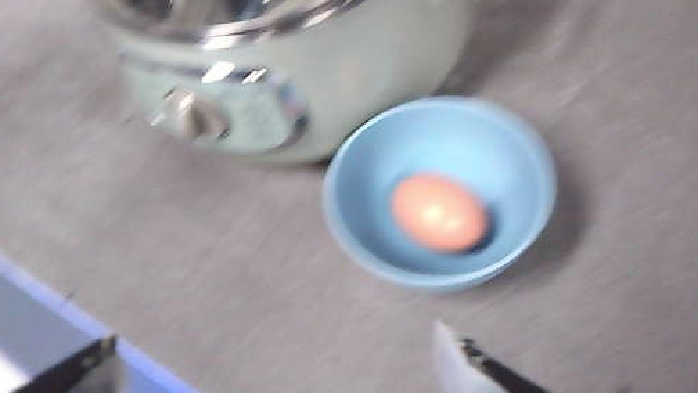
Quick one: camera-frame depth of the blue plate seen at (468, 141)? 37.6cm.
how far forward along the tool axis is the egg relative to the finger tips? 22.3cm.
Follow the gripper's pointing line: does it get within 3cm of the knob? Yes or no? No.
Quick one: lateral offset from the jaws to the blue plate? Right 11.2cm.
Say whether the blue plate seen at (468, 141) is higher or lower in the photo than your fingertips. Higher.
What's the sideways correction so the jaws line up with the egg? Right 8.7cm.
